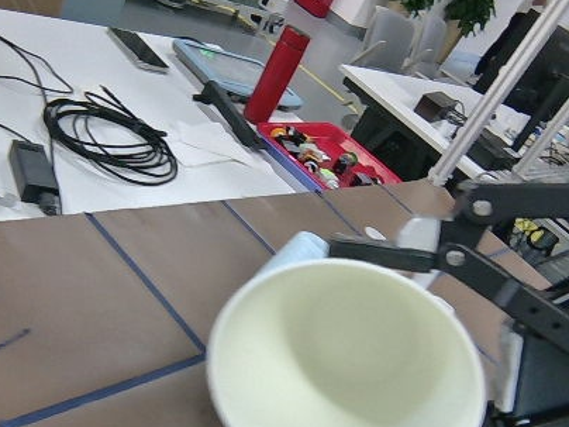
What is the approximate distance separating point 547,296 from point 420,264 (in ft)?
0.156

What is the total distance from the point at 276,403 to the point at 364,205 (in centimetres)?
98.6

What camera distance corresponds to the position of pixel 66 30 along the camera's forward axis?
1.382 meters

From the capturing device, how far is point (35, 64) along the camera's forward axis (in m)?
1.195

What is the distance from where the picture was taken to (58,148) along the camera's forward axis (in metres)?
1.008

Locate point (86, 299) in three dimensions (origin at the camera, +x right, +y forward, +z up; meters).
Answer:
(-0.204, 0.666, -0.088)

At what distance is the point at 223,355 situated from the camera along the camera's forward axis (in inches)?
9.34

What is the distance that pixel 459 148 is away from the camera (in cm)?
144.6

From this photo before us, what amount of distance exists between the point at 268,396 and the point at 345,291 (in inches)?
1.98

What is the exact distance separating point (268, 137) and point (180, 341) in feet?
2.472

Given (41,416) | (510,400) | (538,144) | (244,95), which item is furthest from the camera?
(538,144)

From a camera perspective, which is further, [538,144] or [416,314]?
[538,144]

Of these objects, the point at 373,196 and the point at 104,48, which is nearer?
the point at 373,196

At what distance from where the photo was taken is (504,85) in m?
1.358

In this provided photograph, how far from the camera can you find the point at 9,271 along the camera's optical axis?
0.644m

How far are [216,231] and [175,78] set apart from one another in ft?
2.179

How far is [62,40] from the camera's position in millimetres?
1333

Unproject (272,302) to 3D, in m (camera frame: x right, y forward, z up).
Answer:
(-0.004, 0.242, -0.033)

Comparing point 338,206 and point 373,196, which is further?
point 373,196

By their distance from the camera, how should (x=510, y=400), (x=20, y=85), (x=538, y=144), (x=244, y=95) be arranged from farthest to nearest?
(x=538, y=144) → (x=244, y=95) → (x=20, y=85) → (x=510, y=400)

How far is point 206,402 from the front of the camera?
2.077 ft

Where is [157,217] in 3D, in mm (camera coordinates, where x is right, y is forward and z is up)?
(-165, 848, -6)

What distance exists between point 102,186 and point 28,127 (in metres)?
0.155
